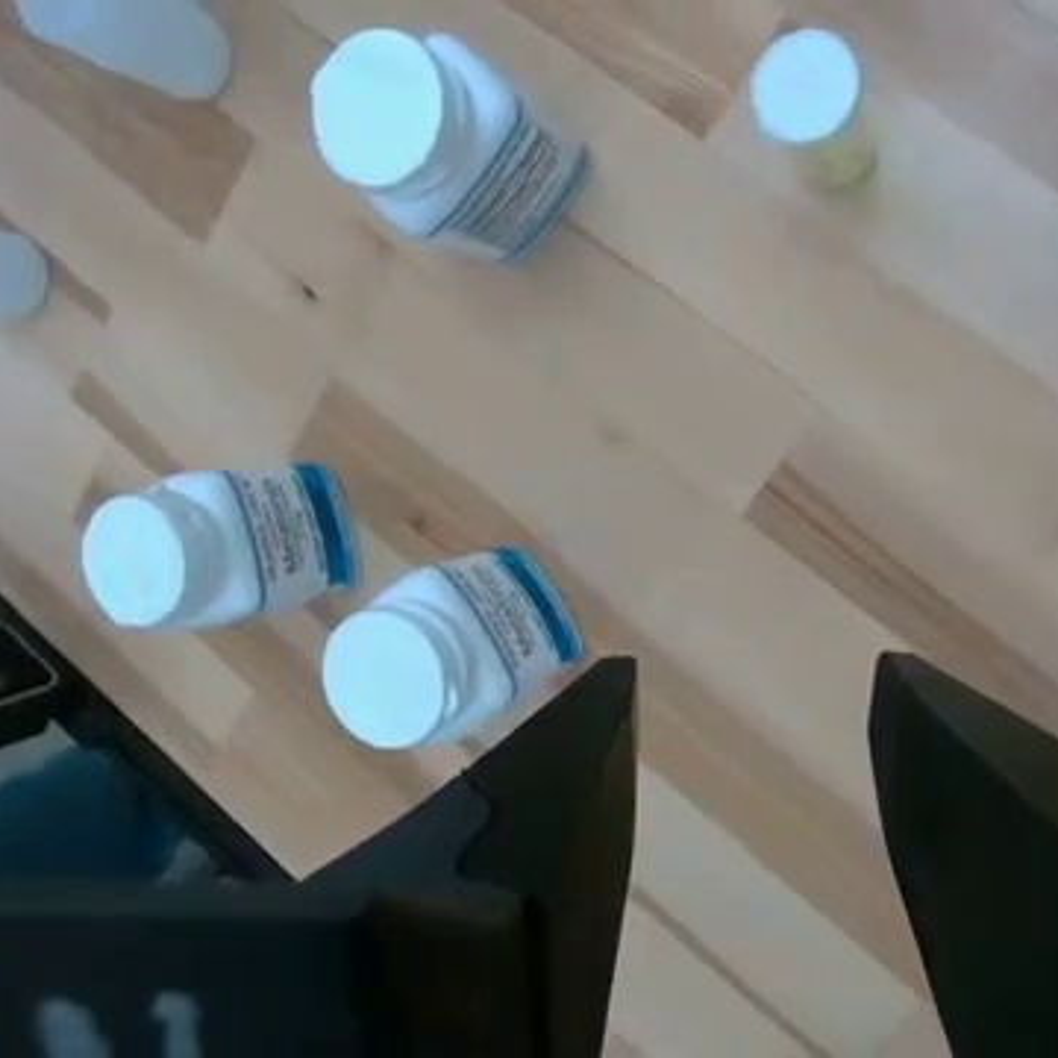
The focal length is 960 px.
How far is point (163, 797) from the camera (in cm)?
39.8
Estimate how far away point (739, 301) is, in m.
0.302
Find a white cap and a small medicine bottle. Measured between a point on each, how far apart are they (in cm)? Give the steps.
White cap: at (809, 77), depth: about 22.9 cm
Small medicine bottle: at (436, 142), depth: about 23.8 cm
Gap across the image: about 9.3 cm
Depth gap = 23.8 - 22.9 = 0.9 cm
Distance = sqrt(gap across the image^2 + depth gap^2) = sqrt(9.3^2 + 0.9^2) = 9.3 cm
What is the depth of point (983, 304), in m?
0.281
